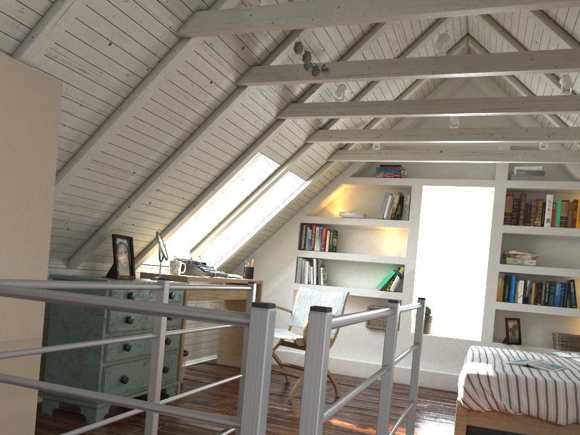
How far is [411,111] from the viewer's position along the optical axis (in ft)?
10.8

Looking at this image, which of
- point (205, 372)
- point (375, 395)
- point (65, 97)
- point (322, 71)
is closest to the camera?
point (65, 97)

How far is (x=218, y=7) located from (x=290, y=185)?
2.47m

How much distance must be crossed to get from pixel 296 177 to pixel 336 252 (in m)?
0.94

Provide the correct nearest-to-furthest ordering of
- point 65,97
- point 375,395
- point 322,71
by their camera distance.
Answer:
point 65,97, point 322,71, point 375,395

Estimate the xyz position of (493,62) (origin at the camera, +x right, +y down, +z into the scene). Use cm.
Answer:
(93, -70, 258)

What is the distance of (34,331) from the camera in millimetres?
2045

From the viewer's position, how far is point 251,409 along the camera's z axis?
83 centimetres

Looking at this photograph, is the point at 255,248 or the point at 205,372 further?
the point at 255,248

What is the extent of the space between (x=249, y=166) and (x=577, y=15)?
2.33 m

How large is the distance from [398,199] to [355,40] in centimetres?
188

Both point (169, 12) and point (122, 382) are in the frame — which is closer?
point (169, 12)

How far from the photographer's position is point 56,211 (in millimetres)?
2889

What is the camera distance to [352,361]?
4.86 m

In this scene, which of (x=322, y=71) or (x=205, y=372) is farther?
(x=205, y=372)

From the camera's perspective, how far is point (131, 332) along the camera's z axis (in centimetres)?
302

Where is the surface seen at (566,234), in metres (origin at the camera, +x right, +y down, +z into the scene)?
(2.27, 0.14, 4.49)

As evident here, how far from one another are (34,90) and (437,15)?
59.4 inches

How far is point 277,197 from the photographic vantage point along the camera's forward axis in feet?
16.0

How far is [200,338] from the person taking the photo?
4.91 meters

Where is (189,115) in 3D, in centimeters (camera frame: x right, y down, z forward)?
(-54, -54, 299)

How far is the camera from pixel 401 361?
4786 mm

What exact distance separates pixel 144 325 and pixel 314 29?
192 cm
